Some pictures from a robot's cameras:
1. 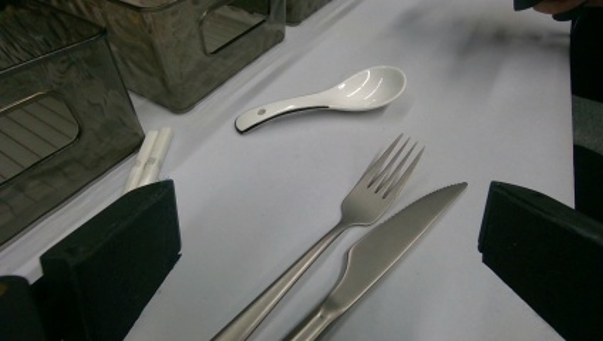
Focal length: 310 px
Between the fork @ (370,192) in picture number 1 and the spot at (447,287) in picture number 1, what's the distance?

Roughly 0.066 meters

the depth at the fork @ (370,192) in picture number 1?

Roughly 0.190 meters

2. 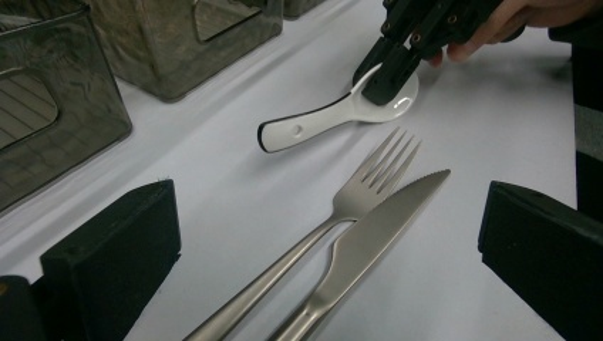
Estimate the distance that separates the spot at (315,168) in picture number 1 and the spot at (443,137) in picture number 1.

Roughly 0.103 meters

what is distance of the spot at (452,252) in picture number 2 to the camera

Roughly 0.159 meters

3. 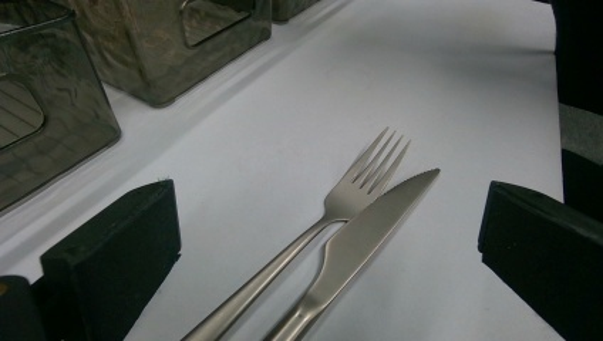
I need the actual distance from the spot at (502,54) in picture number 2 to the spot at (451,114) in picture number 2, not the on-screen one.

Roughly 0.140 meters

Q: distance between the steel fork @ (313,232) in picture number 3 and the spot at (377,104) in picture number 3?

Roughly 0.133 meters

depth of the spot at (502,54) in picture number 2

Roughly 0.315 meters

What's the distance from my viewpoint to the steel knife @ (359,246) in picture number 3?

Roughly 0.157 meters

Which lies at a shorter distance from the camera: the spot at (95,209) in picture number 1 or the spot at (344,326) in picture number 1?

The spot at (344,326) in picture number 1

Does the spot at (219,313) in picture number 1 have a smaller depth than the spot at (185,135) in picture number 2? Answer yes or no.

Yes

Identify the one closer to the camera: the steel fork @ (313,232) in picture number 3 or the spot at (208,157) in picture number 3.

The steel fork @ (313,232) in picture number 3

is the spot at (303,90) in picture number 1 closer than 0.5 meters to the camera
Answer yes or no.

Yes

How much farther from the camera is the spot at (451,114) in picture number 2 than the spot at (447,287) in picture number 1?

0.085 meters

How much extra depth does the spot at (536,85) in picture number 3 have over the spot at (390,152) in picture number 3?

Roughly 0.077 meters

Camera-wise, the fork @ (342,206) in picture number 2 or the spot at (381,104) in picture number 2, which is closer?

The fork @ (342,206) in picture number 2

